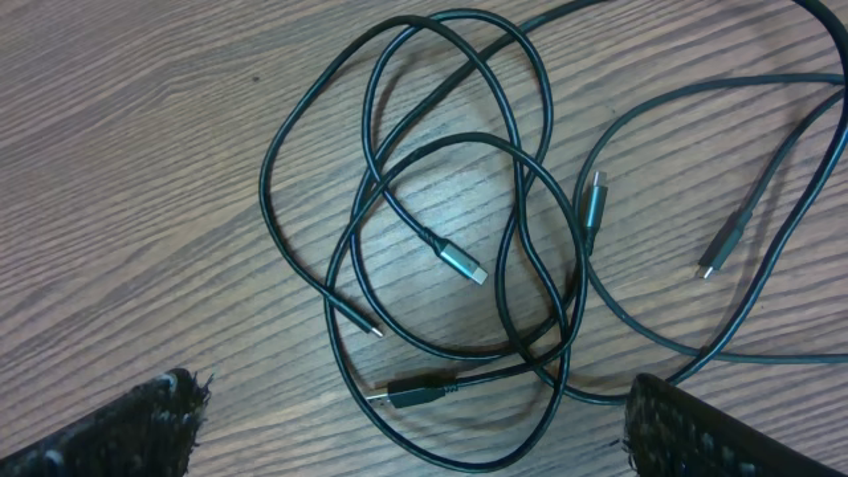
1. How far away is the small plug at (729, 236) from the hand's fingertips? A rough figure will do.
20 cm away.
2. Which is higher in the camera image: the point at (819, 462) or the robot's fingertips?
In the camera image, the robot's fingertips appear higher than the point at (819, 462).
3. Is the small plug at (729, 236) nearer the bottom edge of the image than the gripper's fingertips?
No.
